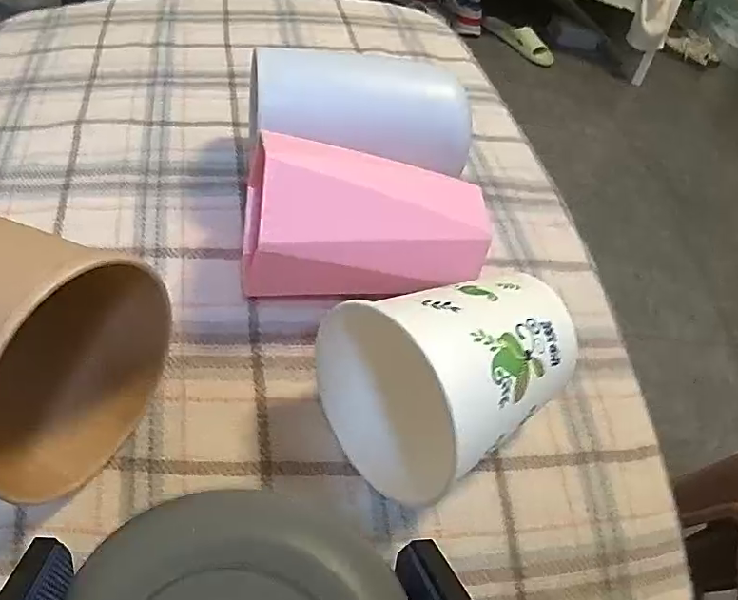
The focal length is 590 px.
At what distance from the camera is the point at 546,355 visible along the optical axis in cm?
20.1

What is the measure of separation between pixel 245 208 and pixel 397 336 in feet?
0.437

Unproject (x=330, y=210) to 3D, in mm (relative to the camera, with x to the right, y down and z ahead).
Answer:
(-14, -33, 217)

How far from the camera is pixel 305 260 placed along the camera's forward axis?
218mm

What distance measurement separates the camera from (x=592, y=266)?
0.315 metres

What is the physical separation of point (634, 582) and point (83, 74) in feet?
1.398

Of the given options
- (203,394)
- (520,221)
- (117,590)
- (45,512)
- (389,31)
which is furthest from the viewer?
(389,31)

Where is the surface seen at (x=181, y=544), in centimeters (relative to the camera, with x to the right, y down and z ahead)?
(-3.0, 4.0, 8.6)

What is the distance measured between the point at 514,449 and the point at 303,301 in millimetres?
111

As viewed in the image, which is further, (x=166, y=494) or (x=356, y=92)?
(x=356, y=92)

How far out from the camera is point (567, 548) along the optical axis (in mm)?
213

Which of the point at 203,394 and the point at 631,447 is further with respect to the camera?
the point at 631,447

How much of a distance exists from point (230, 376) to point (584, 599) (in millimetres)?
170

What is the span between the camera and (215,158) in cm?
30.6

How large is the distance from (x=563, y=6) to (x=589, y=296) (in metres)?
1.941

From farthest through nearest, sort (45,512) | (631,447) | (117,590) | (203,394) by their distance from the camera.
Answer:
(631,447) > (203,394) > (45,512) > (117,590)

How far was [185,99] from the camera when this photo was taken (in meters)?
0.337

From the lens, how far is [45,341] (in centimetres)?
21.1

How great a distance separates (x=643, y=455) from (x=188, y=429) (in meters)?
0.204

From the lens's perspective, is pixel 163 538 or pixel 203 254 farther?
pixel 203 254

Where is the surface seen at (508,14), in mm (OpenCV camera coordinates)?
(490, -923, 1706)

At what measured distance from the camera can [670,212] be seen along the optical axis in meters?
1.309

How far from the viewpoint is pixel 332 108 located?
9.91 inches
